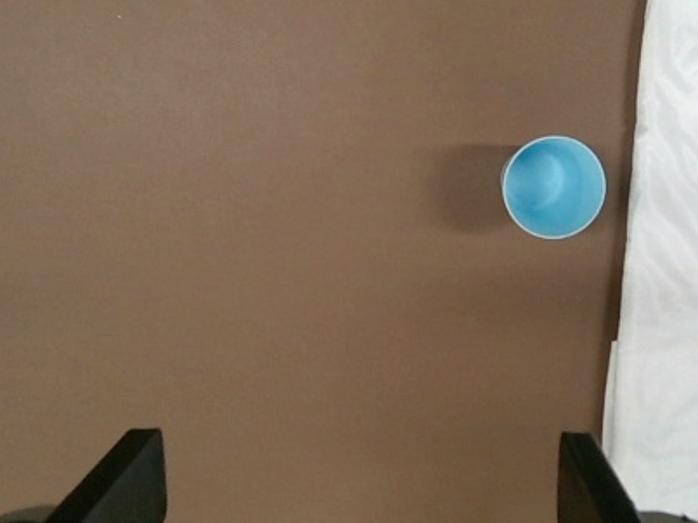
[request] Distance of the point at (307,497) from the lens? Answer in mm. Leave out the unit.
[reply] 640
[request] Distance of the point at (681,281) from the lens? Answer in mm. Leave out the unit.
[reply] 565
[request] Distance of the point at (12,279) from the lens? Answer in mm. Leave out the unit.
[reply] 622
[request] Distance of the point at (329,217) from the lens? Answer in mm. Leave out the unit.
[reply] 589
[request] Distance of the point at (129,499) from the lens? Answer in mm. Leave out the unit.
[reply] 140
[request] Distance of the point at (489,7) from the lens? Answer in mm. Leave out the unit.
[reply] 544
